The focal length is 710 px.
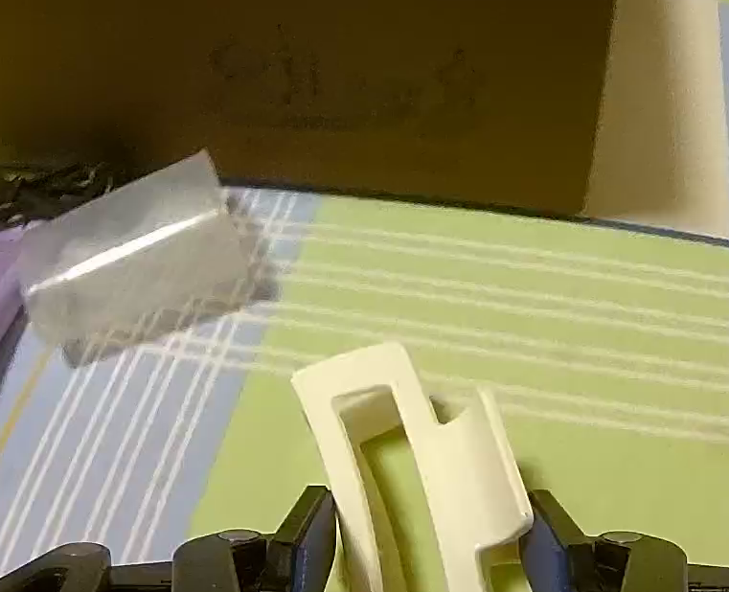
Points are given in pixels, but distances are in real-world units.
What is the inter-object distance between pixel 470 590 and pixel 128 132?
203 mm

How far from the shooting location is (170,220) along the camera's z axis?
0.716 feet

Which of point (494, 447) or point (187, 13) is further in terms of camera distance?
point (187, 13)

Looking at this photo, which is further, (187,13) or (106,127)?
(106,127)

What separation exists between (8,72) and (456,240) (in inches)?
7.07

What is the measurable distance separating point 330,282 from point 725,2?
25.7 centimetres

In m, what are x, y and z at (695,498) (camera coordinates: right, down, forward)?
(0.088, 0.054, 0.172)

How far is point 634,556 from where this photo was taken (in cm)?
8.7

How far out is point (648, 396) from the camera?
0.633 feet

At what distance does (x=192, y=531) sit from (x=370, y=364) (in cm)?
7.4

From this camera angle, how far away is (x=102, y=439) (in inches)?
8.12

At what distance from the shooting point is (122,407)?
212mm

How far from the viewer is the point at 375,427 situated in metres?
0.16

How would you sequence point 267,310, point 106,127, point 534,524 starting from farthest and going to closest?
point 106,127, point 267,310, point 534,524

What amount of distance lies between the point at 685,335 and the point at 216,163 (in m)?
0.17

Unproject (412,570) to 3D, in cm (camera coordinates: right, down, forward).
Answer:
(1.0, 6.1, 15.1)

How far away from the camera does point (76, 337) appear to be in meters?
0.23

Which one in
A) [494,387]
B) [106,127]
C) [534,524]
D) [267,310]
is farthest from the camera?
[106,127]

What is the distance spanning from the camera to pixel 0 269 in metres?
0.24

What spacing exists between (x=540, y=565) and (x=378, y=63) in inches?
5.82

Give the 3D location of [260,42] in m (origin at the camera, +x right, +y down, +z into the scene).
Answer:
(-0.032, -0.076, 0.206)

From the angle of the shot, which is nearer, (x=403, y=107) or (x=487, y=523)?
(x=487, y=523)

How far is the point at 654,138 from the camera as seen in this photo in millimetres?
255
